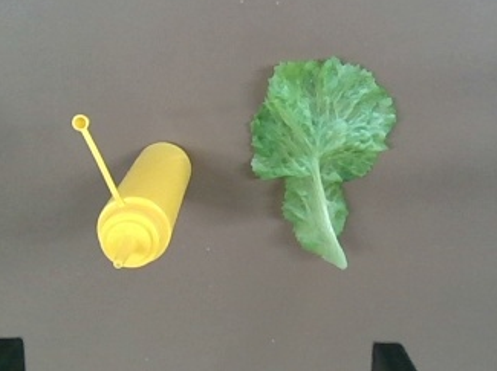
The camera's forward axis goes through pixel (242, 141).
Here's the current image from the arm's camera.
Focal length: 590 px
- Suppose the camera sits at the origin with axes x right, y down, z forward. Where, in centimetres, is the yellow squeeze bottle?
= -6.5, 5.2, 36.2
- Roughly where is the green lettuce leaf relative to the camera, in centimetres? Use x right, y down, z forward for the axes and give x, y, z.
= 6.7, -1.7, 48.3
